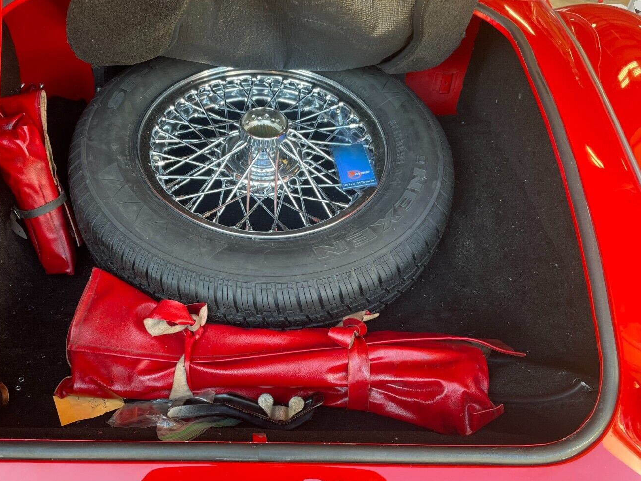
Next, the distance between the red leather pouch near (x=273, y=360) and the yellow paper tag near (x=84, y=407).
Answer:
30.8 cm
longest dimension the yellow paper tag near (x=84, y=407)
Answer:
10.1 cm
Compute the real length of the red leather pouch near (x=273, y=360).
Answer:
61.2 cm
What distance separates the red leather pouch near (x=273, y=360) from the camera?
Answer:
113.6 cm
